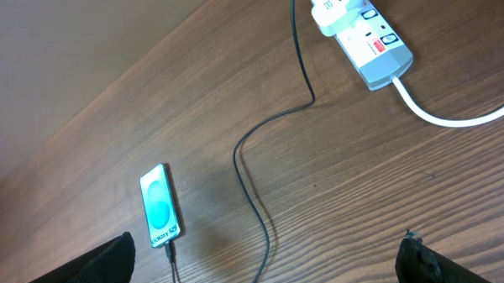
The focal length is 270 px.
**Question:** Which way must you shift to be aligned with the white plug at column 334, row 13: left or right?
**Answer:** right

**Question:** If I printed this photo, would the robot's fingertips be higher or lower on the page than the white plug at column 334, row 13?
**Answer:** lower

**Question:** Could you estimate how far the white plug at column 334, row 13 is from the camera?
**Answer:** approximately 376 millimeters

